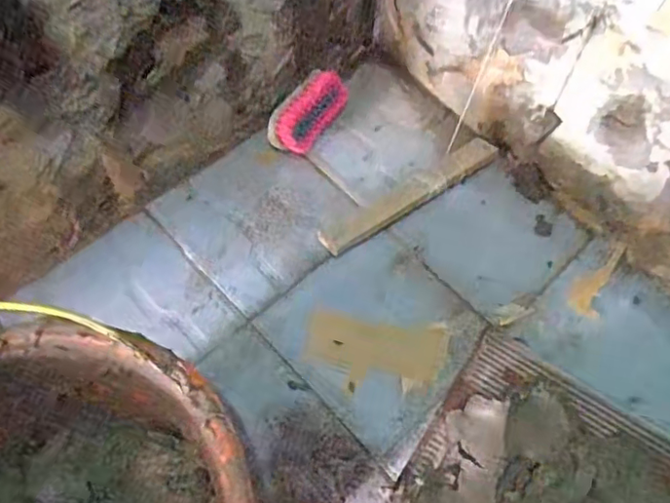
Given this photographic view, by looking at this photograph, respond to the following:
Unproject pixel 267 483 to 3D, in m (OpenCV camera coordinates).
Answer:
(-0.066, 0.224, 0.561)

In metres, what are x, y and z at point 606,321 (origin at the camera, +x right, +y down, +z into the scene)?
(0.313, 0.080, 0.668)

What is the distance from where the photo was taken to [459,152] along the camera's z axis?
0.738 meters

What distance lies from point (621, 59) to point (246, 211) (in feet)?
1.443

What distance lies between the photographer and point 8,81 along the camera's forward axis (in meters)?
0.501

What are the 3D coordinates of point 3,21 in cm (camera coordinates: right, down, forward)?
(-26.8, -18.6, 46.8)

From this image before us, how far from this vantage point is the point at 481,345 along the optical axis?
2.103 feet

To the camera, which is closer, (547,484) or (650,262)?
(547,484)

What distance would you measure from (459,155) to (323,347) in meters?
0.302

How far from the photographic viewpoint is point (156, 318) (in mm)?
630

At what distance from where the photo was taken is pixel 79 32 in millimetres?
517

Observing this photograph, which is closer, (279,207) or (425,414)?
(425,414)

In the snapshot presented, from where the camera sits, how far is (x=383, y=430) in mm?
592

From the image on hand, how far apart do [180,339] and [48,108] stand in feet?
0.860

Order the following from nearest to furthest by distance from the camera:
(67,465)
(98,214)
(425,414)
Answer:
1. (67,465)
2. (425,414)
3. (98,214)

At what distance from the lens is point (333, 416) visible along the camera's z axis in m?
0.597

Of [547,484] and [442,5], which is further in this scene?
[442,5]

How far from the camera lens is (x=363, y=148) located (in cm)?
75.4

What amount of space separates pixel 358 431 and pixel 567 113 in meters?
0.431

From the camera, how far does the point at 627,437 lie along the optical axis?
58.4 cm

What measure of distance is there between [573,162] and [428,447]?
0.381 metres

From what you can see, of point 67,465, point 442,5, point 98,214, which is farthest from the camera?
point 442,5
